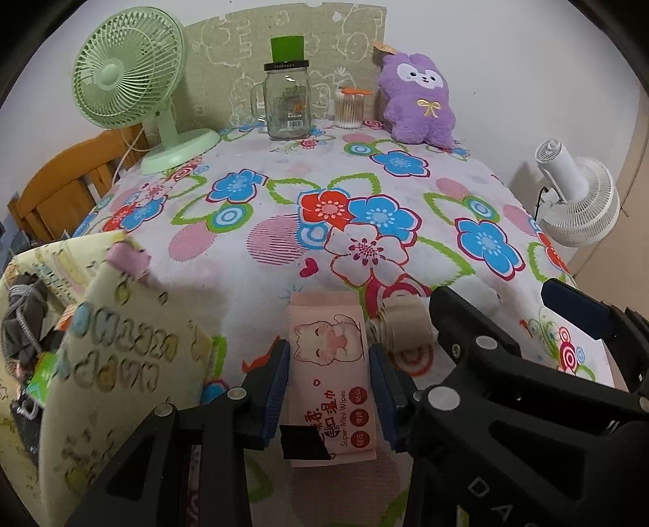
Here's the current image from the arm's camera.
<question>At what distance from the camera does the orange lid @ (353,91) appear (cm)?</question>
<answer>Measured from the camera, the orange lid @ (353,91) is 33.2 centimeters away.</answer>
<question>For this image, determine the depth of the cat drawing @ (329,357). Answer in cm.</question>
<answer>From the lens, the cat drawing @ (329,357) is about 11.8 centimeters away.</answer>
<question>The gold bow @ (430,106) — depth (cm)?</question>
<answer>The photo places the gold bow @ (430,106) at a depth of 31.7 centimeters.</answer>
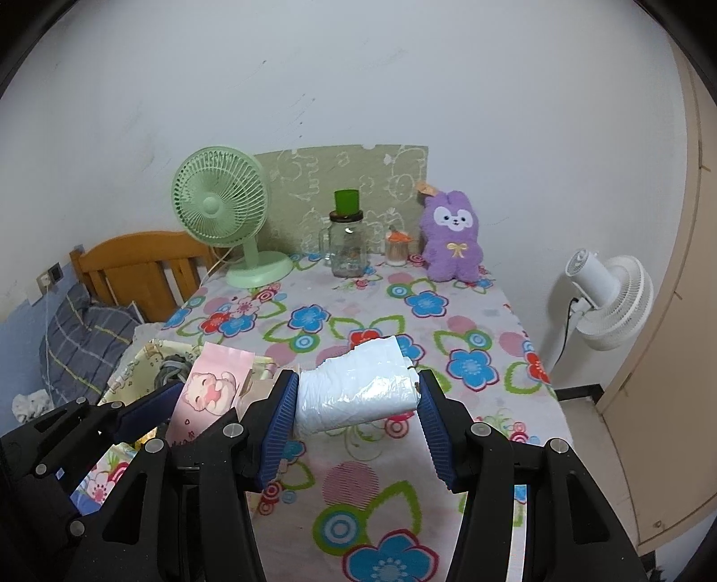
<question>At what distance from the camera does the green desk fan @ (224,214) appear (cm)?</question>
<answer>Measured from the camera, the green desk fan @ (224,214) is 46.0 centimeters away.</answer>
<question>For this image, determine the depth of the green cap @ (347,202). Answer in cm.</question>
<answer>From the lens, the green cap @ (347,202) is about 53.1 centimeters away.</answer>
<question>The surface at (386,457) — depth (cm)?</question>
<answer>The photo places the surface at (386,457) at a depth of 27.0 centimeters.</answer>
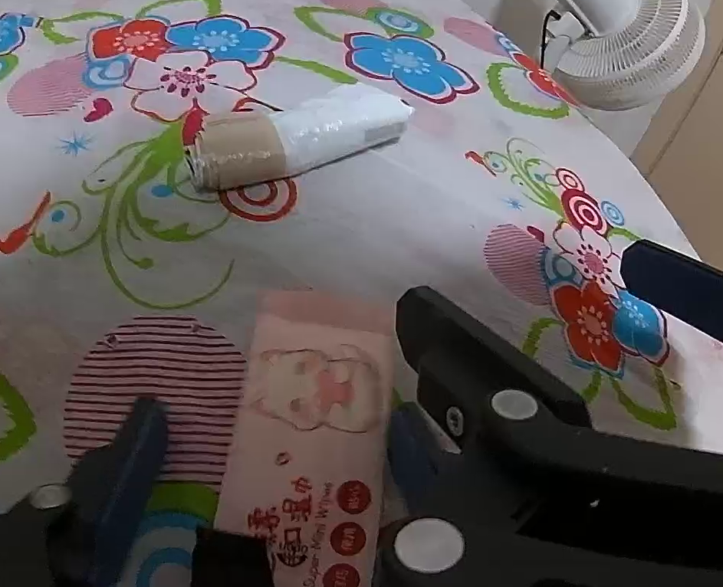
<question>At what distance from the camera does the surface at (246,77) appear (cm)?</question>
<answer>Measured from the camera, the surface at (246,77) is 21.9 centimeters away.</answer>
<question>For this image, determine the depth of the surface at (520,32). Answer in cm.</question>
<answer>From the lens, the surface at (520,32) is about 74.5 centimeters away.</answer>
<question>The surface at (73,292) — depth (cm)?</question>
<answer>The photo places the surface at (73,292) at a depth of 13.2 centimeters.</answer>
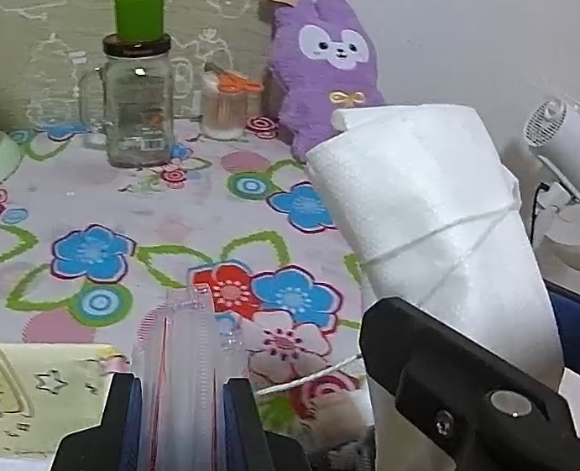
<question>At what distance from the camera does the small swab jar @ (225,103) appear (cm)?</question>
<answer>Measured from the camera, the small swab jar @ (225,103) is 60.1 centimeters away.</answer>
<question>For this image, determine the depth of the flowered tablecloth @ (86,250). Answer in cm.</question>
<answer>From the lens, the flowered tablecloth @ (86,250) is about 42.1 centimeters away.</answer>
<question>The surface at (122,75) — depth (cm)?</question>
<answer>The photo places the surface at (122,75) at a depth of 48.9 centimeters.</answer>
